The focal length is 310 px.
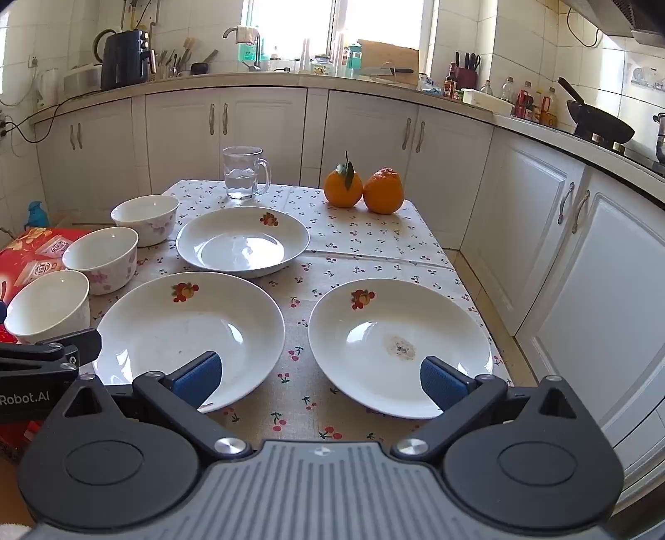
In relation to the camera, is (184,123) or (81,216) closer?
(184,123)

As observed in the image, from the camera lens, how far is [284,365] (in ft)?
0.918

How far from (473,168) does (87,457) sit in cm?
154.4

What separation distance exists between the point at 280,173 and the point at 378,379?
3.991ft

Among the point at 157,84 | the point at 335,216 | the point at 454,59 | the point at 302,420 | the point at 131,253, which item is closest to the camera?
the point at 302,420

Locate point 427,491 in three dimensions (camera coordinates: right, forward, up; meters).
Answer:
(0.018, 0.043, -0.035)

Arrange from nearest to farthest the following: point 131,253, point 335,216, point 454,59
point 131,253, point 335,216, point 454,59

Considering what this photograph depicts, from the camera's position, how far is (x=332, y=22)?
130.5cm

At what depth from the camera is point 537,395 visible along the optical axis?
0.067 m

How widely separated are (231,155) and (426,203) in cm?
108.2

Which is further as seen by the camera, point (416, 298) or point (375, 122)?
point (375, 122)

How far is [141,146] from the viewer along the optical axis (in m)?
1.194

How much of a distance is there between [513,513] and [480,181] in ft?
5.077

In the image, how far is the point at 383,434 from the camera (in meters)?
0.226

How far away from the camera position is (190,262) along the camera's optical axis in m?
0.352

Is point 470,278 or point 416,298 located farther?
point 470,278

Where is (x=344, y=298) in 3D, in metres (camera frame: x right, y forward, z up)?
(0.024, 0.333, -0.013)

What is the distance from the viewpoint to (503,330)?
1070 millimetres

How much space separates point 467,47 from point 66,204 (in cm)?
255.6

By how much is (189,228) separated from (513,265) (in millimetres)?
1114

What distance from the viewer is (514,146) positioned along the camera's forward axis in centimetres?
98.4

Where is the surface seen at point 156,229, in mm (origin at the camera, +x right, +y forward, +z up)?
(-238, 395, 81)

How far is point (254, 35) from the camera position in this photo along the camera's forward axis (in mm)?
1171
